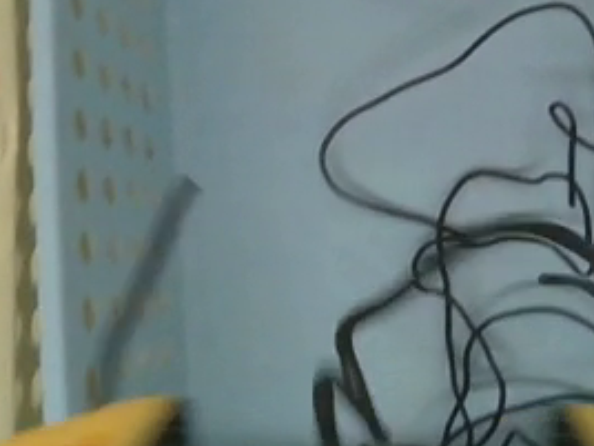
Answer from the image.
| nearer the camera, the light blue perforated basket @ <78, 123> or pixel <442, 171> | The light blue perforated basket @ <78, 123> |
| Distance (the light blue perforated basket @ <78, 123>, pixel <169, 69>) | 7 cm |
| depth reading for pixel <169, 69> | 28 cm |
